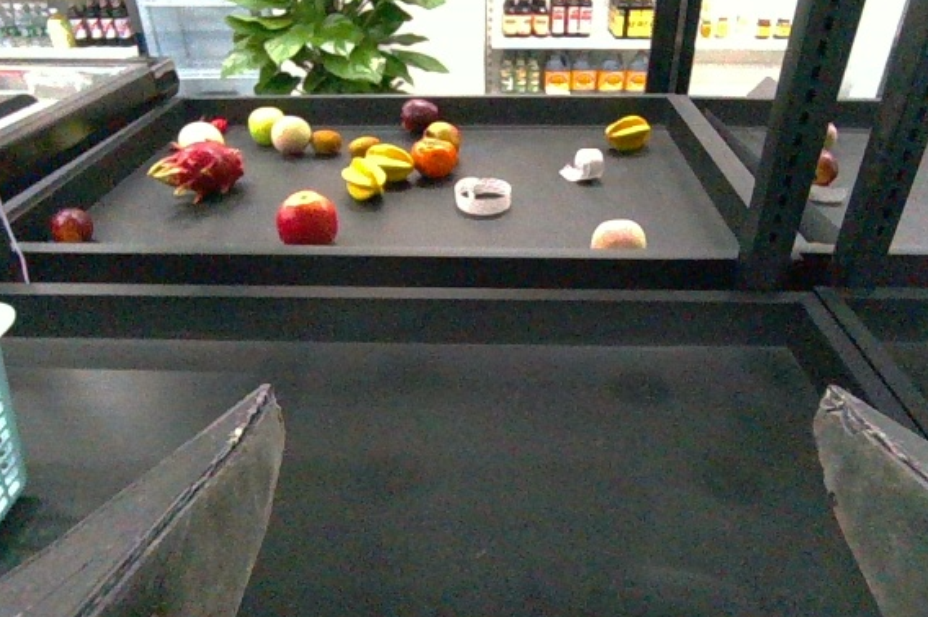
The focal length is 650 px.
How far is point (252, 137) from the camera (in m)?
1.462
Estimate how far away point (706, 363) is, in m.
0.777
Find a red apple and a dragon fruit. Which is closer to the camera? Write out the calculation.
Red apple: at (306, 217), depth ≈ 101.0 cm
Dragon fruit: at (205, 168), depth ≈ 118.1 cm
Comparison: 101.0 < 118.1
Closer: red apple
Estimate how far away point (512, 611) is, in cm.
52.6
